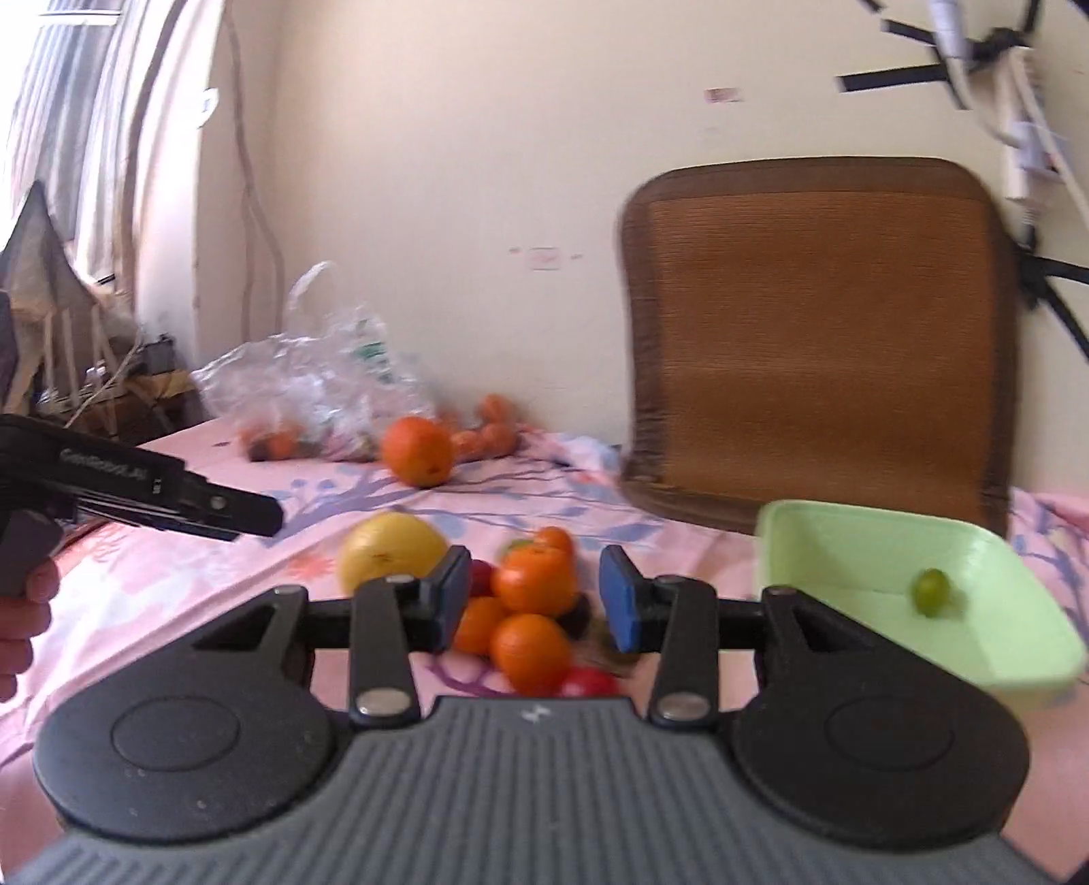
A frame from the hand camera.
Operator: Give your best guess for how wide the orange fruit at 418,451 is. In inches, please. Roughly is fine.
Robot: Best guess: 3 inches.
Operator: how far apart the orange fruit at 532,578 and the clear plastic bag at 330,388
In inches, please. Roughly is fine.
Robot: It comes to 16 inches.
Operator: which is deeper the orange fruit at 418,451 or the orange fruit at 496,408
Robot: The orange fruit at 496,408 is more distant.
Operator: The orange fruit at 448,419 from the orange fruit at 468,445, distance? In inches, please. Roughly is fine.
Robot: Somewhere around 2 inches.
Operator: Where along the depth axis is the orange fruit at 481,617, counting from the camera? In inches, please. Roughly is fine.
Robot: That's 9 inches.
